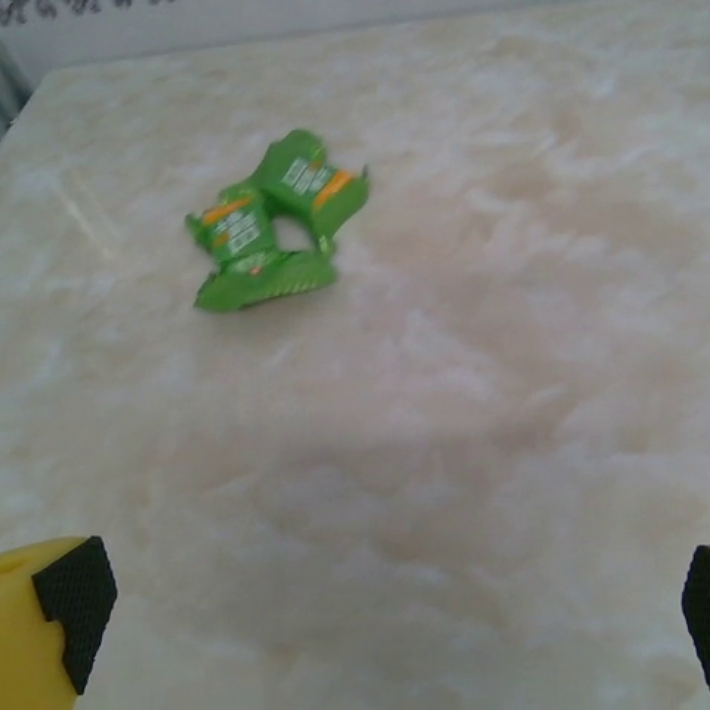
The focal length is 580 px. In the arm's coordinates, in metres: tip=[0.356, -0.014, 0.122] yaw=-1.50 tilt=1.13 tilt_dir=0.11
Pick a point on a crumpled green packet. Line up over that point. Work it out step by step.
Crumpled green packet: pixel (243, 231)
Where the gripper would land: (431, 688)
Gap right in the picture ≈ -0.084 m
Gap up in the picture ≈ 0.196 m
Picture right, in the arm's axes = (cos(yaw), sin(yaw)) = (cos(-1.50), sin(-1.50)) = (0.071, -0.997)
Picture up, in the arm's axes = (-sin(yaw), cos(yaw)) = (0.997, 0.071)
Move = gap right × picture right + gap up × picture up = -0.084 × (0.071, -0.997) + 0.196 × (0.997, 0.071) = (0.189, 0.098) m
Target = tip + move = (0.356, -0.014) + (0.189, 0.098) = (0.545, 0.084) m
Length of the move = √(0.189² + 0.098²) = 0.213 m
Lined up before the move (within 0.02 m)? 0.213 ≥ 0.02, so no
